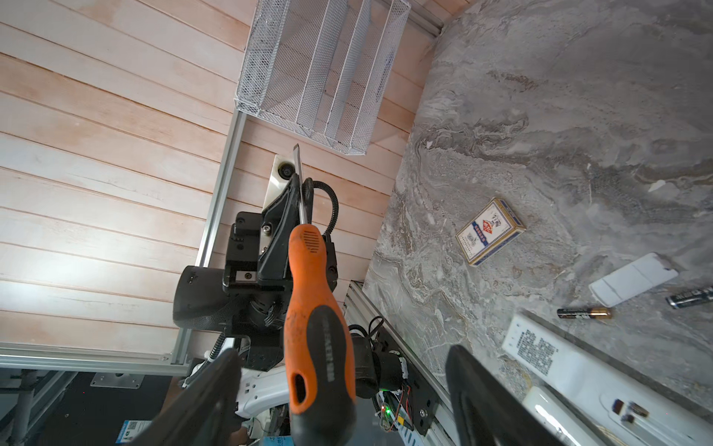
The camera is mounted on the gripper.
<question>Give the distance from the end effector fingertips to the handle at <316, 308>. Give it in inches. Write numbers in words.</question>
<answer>one inch</answer>
